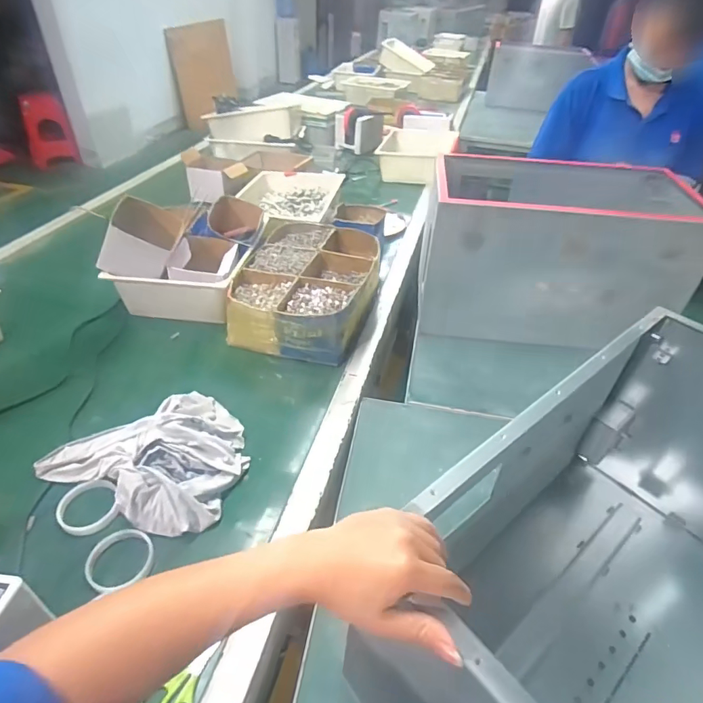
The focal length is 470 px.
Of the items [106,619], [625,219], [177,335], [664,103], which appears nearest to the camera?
[106,619]

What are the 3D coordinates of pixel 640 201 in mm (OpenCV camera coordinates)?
(697, -362, 1138)

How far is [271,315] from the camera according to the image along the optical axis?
91.0cm

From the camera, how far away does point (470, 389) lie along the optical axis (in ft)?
2.999

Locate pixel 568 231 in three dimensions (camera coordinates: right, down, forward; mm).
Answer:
(406, -225, 882)

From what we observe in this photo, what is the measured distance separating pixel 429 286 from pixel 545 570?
551 millimetres

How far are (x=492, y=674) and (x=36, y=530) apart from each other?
663 millimetres

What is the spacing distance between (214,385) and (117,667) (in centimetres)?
73.8

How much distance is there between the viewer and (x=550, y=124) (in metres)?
1.292

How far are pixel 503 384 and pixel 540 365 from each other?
8.9 cm

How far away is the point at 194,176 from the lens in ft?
4.973

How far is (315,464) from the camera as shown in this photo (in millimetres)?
759

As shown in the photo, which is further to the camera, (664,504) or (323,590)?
(664,504)

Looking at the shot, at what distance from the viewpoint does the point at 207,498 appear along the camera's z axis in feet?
2.250

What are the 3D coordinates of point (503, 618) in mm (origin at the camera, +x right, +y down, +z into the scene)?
(191, 336, 590)

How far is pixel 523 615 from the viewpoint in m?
0.596

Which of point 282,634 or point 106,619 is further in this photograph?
point 282,634

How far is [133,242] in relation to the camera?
1.002 metres

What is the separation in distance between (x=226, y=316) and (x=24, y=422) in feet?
1.344

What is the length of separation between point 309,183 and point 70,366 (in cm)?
87.8

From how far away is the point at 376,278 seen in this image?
1.090 meters

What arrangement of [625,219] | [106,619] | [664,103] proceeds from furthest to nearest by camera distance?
[664,103], [625,219], [106,619]
